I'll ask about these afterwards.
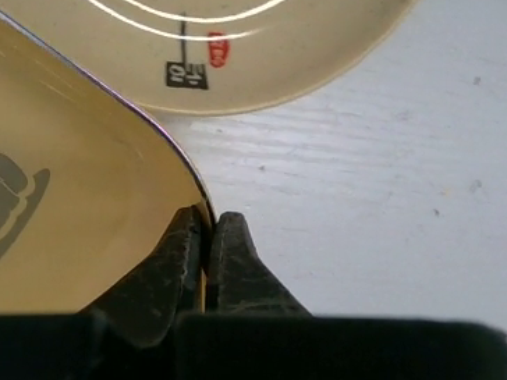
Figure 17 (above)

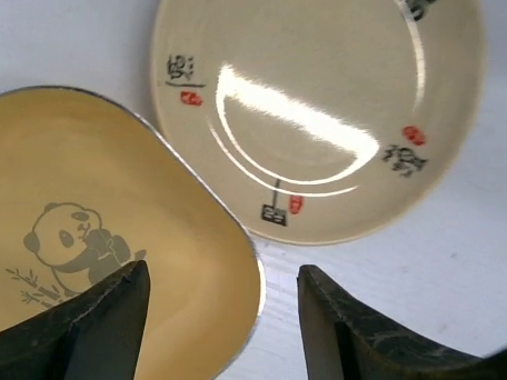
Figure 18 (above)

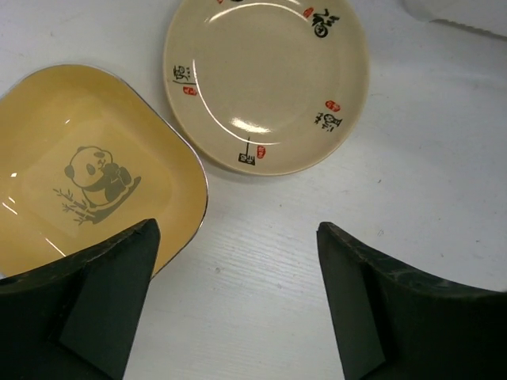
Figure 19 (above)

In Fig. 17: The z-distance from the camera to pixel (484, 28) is 19.6 cm.
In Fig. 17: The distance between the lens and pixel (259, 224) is 20.5 cm.
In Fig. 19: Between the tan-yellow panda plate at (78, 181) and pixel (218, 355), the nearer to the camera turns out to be the tan-yellow panda plate at (78, 181).
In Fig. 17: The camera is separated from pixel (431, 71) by 19.8 cm.
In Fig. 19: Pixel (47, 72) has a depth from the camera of 18.4 cm.
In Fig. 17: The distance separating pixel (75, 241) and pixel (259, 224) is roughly 6.7 cm.
